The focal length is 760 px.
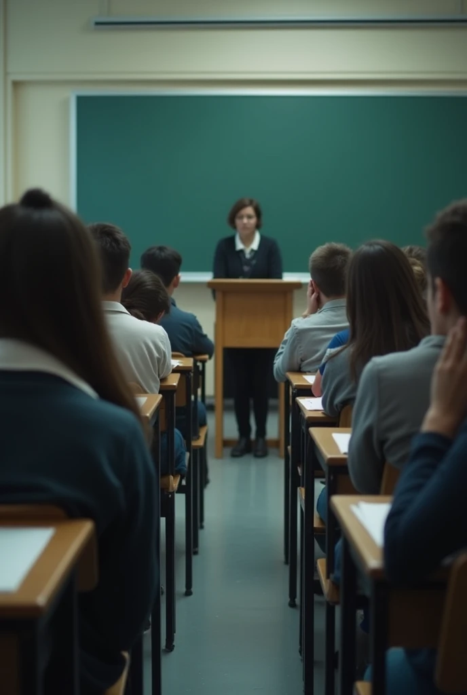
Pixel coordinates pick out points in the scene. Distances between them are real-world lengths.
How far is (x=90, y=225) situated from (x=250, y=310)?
254cm

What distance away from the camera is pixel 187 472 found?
9.75 feet

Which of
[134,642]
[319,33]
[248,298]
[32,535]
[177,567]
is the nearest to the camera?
[32,535]

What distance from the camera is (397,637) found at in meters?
1.10

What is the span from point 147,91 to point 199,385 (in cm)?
295

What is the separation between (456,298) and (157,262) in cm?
272

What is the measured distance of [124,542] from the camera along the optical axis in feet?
3.94

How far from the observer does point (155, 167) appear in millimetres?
6344

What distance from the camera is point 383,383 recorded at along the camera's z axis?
59.2 inches

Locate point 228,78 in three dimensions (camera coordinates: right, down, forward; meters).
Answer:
(-0.04, -2.21, 6.24)

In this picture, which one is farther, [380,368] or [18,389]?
[380,368]

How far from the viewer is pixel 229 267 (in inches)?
218

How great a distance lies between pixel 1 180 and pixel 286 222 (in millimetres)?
2392

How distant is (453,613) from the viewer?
972 mm

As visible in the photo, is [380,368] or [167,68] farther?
[167,68]

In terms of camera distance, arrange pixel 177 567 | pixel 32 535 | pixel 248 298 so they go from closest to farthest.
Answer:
pixel 32 535 → pixel 177 567 → pixel 248 298

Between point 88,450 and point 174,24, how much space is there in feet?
18.9

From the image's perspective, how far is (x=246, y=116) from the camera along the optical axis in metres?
6.28

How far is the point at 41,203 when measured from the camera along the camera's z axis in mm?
1186

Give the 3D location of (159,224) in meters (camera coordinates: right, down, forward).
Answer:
(-0.63, -1.04, 6.41)

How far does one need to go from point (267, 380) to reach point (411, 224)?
2.14m

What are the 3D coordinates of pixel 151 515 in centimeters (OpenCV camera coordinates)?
(-13, 27, 121)

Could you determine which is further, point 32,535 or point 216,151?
point 216,151
